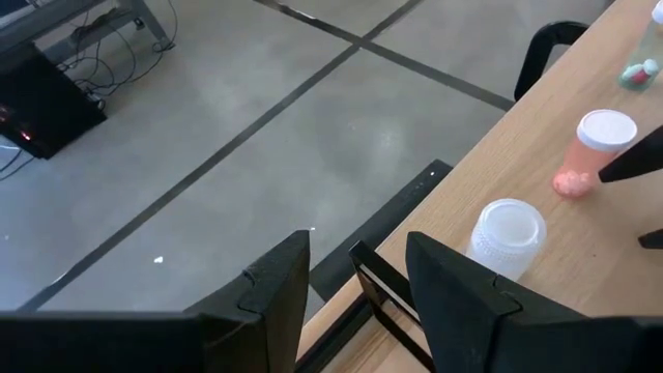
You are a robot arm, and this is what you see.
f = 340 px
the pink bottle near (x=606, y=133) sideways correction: right by 140 millimetres
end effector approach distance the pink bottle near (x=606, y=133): 87 millimetres
